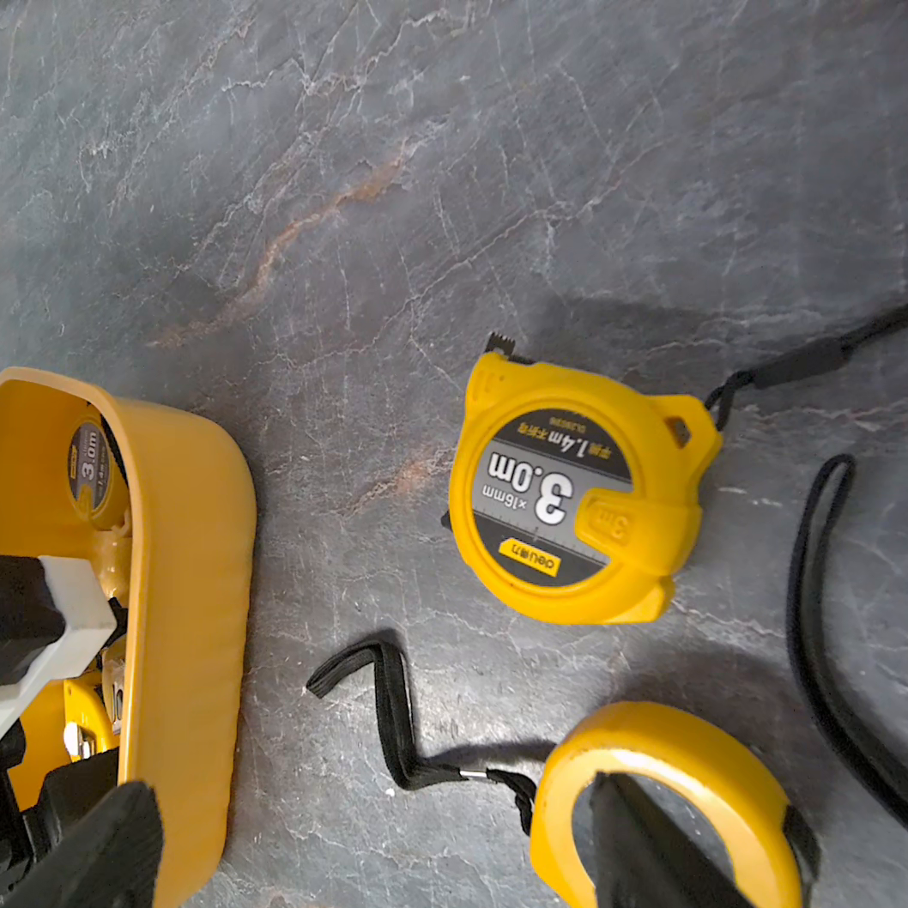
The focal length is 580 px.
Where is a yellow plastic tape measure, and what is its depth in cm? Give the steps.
Location: (584, 459)
Edges: (452, 468), (699, 529)
Span in pixels = √((699 - 452)² + (529 - 468)²) = 254 px
Physical span ≈ 6.0 cm
Depth = focal length · physical span / span in pixels = 580 · 6.0 / 254 = 13.7 cm
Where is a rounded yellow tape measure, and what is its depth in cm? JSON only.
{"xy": [641, 738], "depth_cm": 13.7}
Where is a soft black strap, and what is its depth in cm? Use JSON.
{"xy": [378, 652], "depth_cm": 21.3}
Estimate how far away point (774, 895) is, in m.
0.12
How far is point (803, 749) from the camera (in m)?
0.14
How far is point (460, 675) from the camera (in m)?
0.20
